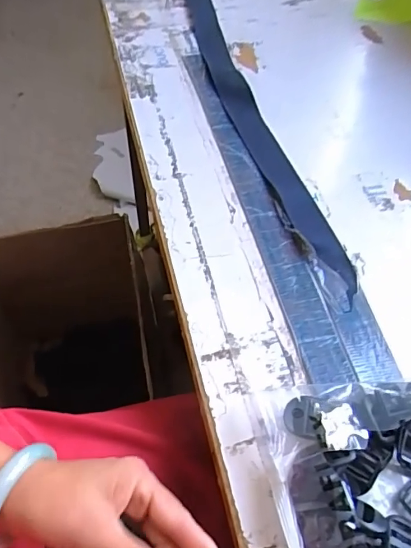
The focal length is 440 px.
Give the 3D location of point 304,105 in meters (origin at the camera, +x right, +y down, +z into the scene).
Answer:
(0.139, -0.236, 0.681)

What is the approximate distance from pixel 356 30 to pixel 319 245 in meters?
0.442

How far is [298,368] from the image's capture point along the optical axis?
14.87 inches

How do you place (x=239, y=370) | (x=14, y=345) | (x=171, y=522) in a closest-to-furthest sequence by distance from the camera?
(x=171, y=522) < (x=239, y=370) < (x=14, y=345)

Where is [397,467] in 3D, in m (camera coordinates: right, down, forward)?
(0.144, 0.147, 0.329)

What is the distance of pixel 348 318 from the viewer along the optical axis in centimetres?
40.7

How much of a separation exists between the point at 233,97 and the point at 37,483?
51.0cm

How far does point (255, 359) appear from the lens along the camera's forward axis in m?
0.381

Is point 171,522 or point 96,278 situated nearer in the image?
point 171,522

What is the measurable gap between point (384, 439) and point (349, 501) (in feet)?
0.232

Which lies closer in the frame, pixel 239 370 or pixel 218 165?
pixel 239 370

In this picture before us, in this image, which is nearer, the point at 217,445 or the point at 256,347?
the point at 217,445

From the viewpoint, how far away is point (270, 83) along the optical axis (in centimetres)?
66.2

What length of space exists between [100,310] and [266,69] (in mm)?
683

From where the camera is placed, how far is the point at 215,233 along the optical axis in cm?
46.5

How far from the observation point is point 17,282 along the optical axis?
1.005 m

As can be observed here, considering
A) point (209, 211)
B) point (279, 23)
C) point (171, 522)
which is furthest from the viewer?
point (279, 23)

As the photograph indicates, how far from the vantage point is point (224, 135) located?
558 millimetres

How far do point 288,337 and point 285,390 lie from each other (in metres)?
0.051

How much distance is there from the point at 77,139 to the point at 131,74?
1162 millimetres

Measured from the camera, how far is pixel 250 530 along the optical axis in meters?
0.299

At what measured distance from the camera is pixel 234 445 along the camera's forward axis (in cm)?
33.5

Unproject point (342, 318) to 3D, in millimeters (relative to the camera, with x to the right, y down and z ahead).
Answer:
(123, 43, 408)
